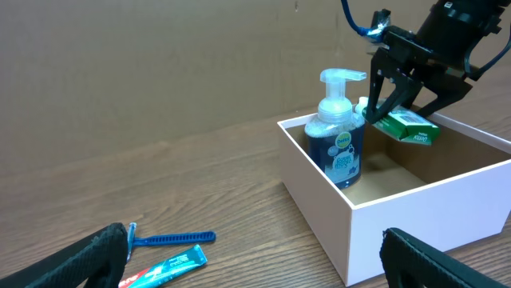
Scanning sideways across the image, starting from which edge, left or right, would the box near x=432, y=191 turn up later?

left

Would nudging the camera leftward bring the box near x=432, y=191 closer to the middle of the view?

no

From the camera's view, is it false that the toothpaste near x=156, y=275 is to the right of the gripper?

yes

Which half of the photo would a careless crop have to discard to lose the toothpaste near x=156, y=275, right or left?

left

